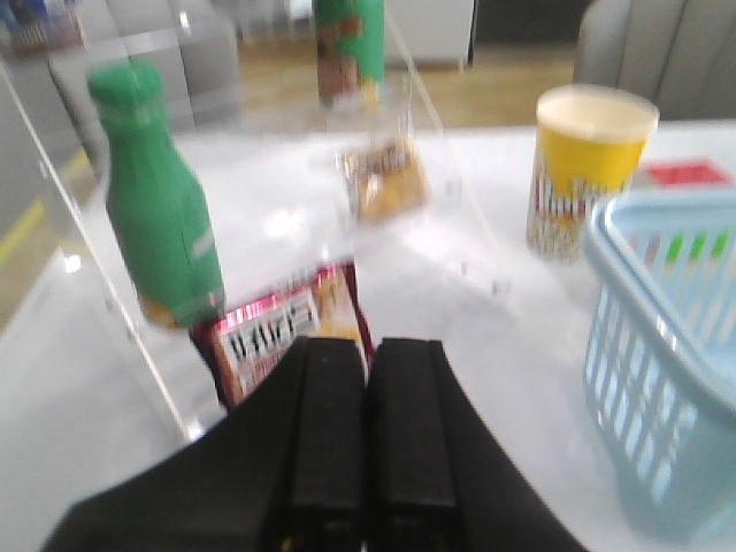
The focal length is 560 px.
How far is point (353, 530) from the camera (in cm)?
7.1
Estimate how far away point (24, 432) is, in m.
0.488
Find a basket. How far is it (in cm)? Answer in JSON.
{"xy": [648, 301], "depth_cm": 34.2}
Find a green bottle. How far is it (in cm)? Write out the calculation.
Pixel: (156, 206)
Opposite edges: (108, 65), (196, 321)
Span in the image = √((196 − 108)² + (321 − 65)²) = 271 px
Actual span ≈ 18.7 cm
Distance = focal length × actual span / span in the image = 560 × 18.7 / 271 = 38.6 cm
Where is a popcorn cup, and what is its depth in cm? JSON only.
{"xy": [593, 129], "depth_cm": 58.3}
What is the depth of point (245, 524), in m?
0.062
